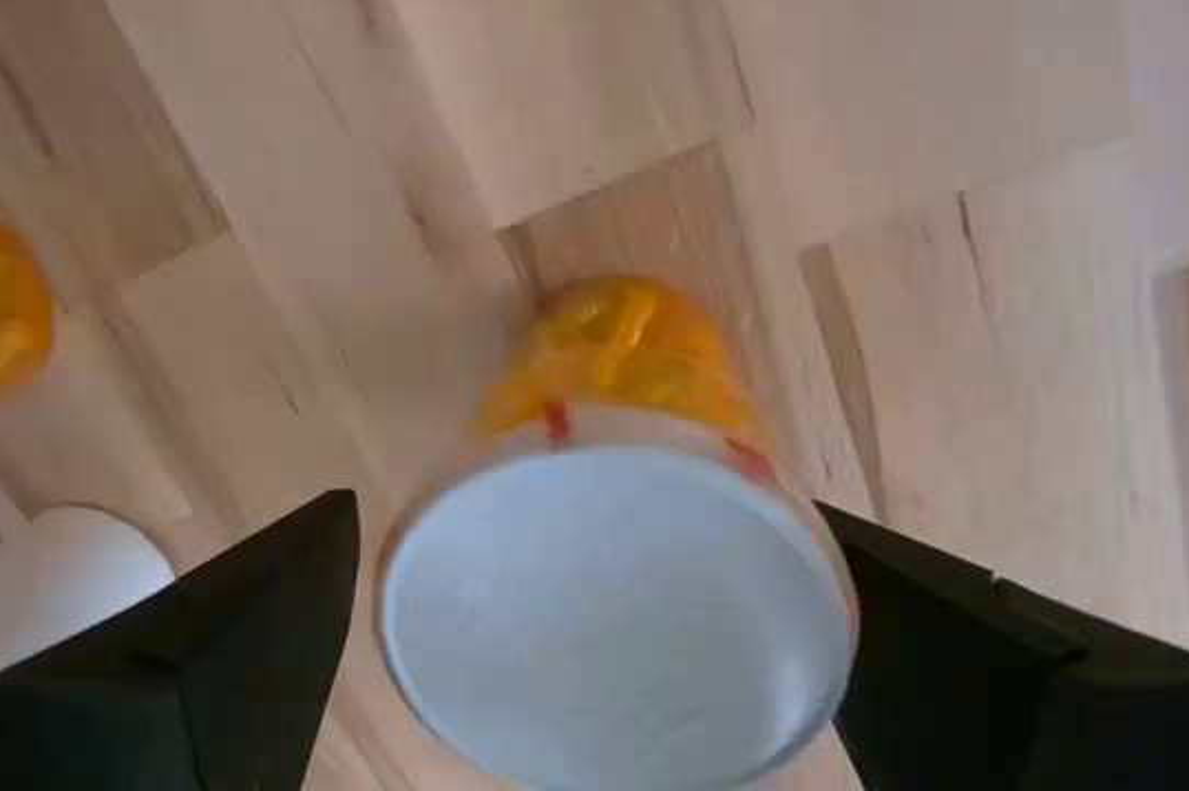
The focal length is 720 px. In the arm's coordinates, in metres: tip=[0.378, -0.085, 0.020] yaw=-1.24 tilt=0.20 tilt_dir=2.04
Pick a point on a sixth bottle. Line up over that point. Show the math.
Sixth bottle: pixel (615, 593)
Where the gripper would land: (574, 518)
Offset right in the image: about 0.008 m
Offset up in the image: about 0.017 m (measured in the arm's xy plane; from this camera angle, the point appears below the landing spot)
Image right, in the arm's axes = (cos(yaw), sin(yaw)) = (cos(-1.24), sin(-1.24)) = (0.325, -0.946)
Image up, in the arm's axes = (-sin(yaw), cos(yaw)) = (0.946, 0.325)
Move = offset right * image right + offset up * image up = 0.008 * (0.325, -0.946) + 0.017 * (0.946, 0.325) = (0.019, -0.002) m
Target = tip + move = (0.378, -0.085) + (0.019, -0.002) = (0.397, -0.087) m
Length of the move = sqrt(0.019^2 + (-0.002)^2) = 0.019 m
Lined up already (within 0.02 m)? 0.019 < 0.02, so yes
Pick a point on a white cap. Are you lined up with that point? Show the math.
White cap: pixel (416, 593)
Where the gripper would land: (574, 518)
Offset right in the image: about -0.011 m
Offset up in the image: about 0.015 m (measured in the arm's xy plane; from this camera angle, the point appears below the landing spot)
Image right, in the arm's axes = (cos(yaw), sin(yaw)) = (cos(-1.24), sin(-1.24)) = (0.325, -0.946)
Image up, in the arm's axes = (-sin(yaw), cos(yaw)) = (0.946, 0.325)
Move = offset right * image right + offset up * image up = -0.011 * (0.325, -0.946) + 0.015 * (0.946, 0.325) = (0.011, 0.015) m
Target = tip + move = (0.378, -0.085) + (0.011, 0.015) = (0.389, -0.070) m
Length of the move = sqrt(0.011^2 + 0.015^2) = 0.019 m
Lined up (within 0.02 m)? 0.019 < 0.02, so yes
